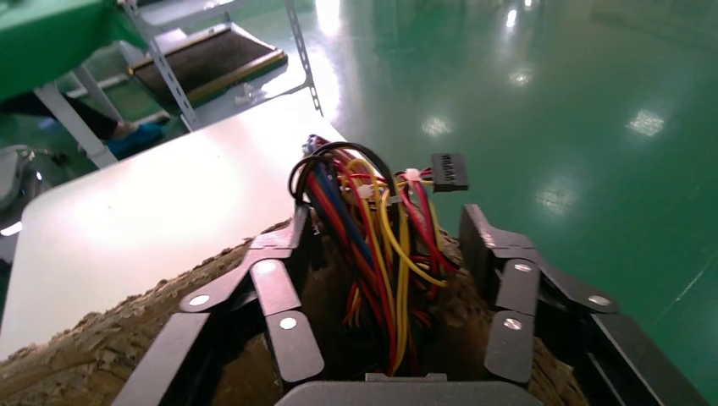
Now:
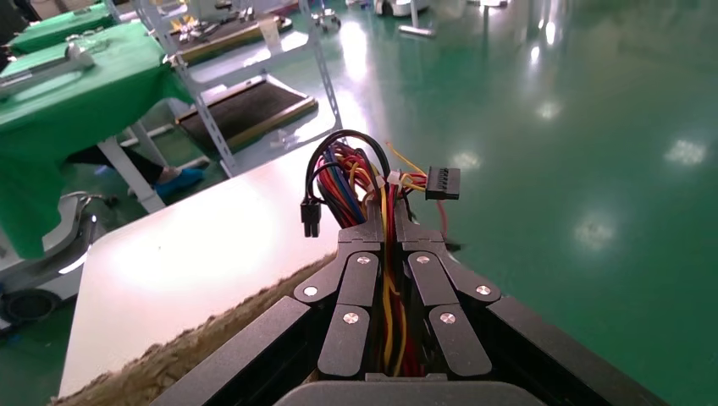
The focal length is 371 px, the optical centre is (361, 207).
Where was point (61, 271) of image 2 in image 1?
[4, 233]
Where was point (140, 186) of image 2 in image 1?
[89, 141]
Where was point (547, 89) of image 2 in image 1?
[522, 53]
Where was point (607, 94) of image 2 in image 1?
[580, 61]
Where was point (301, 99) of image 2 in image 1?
[268, 51]
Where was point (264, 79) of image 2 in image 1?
[228, 27]
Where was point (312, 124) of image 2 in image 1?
[280, 79]
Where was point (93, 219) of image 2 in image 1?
[38, 176]
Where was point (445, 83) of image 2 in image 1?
[420, 42]
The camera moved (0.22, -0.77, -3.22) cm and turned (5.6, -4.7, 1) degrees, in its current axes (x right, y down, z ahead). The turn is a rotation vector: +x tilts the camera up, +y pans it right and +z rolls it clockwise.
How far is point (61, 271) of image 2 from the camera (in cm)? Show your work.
Same point in image 1: (4, 233)
Lens distortion: small
Without the rotation = (4, 233) rotated by (-5.6, 4.7, -1) degrees = (55, 272)
Parallax in x = 55 - 61 = -6 px, too small to triangulate
Estimated depth ≈ 149.6 cm
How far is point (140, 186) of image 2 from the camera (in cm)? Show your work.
Same point in image 1: (89, 141)
Lens distortion: small
Without the rotation = (89, 141) rotated by (-5.6, 4.7, -1) degrees = (135, 185)
Parallax in x = 135 - 140 = -5 px, too small to triangulate
Estimated depth ≈ 128.5 cm
